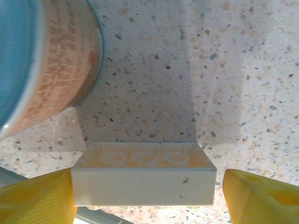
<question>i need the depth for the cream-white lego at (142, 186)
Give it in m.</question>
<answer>Depth: 0.079 metres.</answer>
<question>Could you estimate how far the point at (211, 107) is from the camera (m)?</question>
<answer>0.105 metres.</answer>
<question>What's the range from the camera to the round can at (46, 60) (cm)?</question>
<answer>It's about 4.4 centimetres away.</answer>
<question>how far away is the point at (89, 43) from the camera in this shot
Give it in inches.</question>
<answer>The depth is 2.8 inches.</answer>
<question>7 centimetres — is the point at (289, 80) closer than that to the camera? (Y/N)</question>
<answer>N</answer>
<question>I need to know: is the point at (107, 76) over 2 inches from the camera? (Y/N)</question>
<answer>Y</answer>
